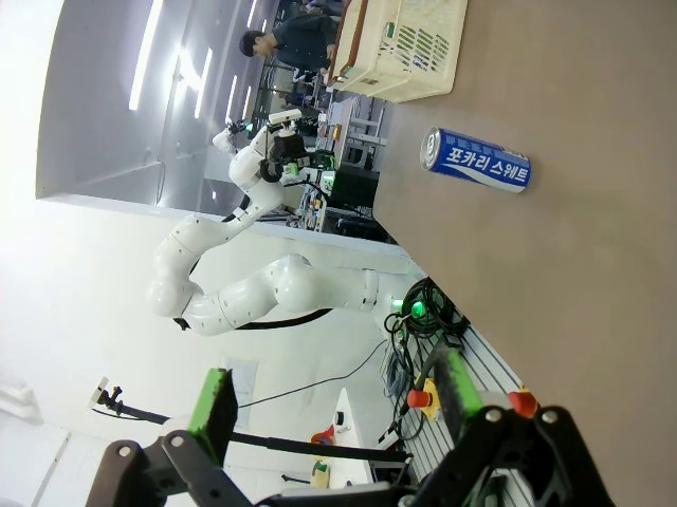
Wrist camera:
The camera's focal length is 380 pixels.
Depth to point (x=33, y=346), please. Use metres. A rough figure will do. Number only.
1.8

What's the depth to point (x=580, y=393) (metres)? A rough figure will do. Number only.
0.3

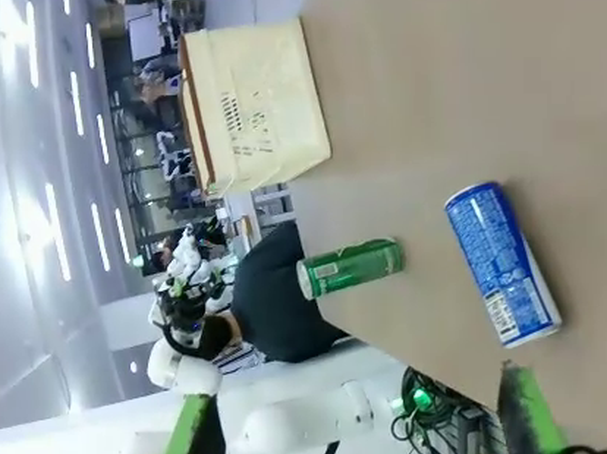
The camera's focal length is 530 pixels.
Depth to point (x=44, y=106), please. Use metres. A rough figure will do. Number only.
5.0

What's the depth to point (x=68, y=378) (metres)? A rough figure will do. Number only.
3.8

